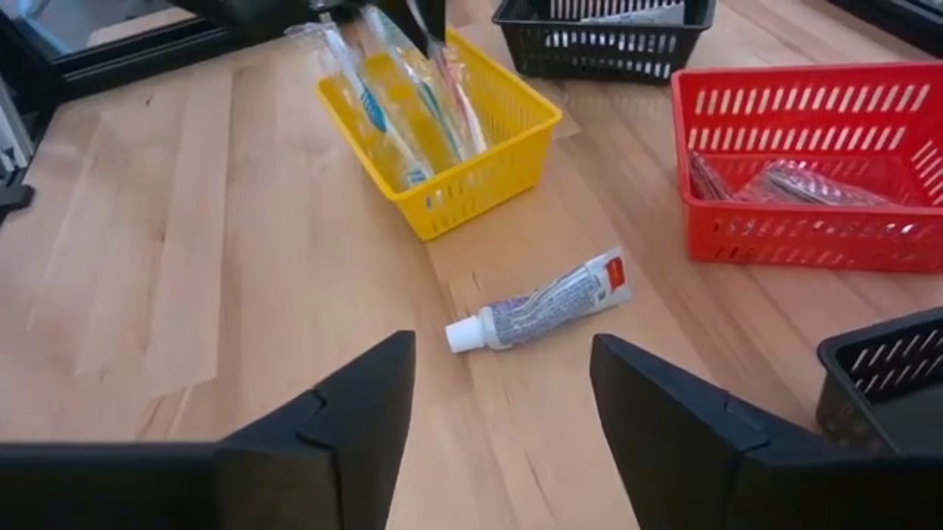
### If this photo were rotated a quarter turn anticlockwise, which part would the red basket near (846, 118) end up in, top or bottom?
Top

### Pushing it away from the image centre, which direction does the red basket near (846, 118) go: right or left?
Right

